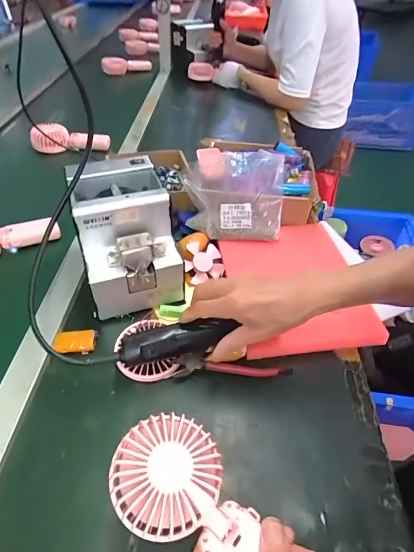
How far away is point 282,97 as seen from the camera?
1.049m

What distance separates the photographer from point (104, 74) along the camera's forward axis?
1.251 metres

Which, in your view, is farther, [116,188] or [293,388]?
[116,188]

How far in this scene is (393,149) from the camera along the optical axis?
2.041 m

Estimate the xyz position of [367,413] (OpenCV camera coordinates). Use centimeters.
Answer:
(18.8, 16.1, 41.9)

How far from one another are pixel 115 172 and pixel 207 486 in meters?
0.401

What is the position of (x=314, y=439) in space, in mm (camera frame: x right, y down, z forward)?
(119, 181, 398)

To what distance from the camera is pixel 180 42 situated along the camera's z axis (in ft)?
4.034

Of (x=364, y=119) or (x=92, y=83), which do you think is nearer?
(x=92, y=83)

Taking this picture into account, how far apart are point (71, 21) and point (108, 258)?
1.830 meters

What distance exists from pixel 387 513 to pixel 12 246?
62.0 cm

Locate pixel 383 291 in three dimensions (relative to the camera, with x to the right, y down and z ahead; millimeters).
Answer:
(194, 17, 396)

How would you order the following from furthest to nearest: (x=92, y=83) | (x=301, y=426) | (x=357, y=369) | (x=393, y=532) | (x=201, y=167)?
(x=92, y=83), (x=201, y=167), (x=357, y=369), (x=301, y=426), (x=393, y=532)

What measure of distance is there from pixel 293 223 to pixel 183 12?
2108mm

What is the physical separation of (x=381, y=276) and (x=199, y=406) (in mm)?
253

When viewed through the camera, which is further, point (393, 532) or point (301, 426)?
point (301, 426)

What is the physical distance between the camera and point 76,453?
0.377m

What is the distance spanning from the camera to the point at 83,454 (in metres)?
0.378

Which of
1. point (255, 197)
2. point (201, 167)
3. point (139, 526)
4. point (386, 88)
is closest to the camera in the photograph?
point (139, 526)

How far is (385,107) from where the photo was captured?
1.966 metres

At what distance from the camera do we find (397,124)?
2011 millimetres

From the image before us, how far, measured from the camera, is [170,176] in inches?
28.62

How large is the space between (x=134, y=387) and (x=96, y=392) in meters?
0.045
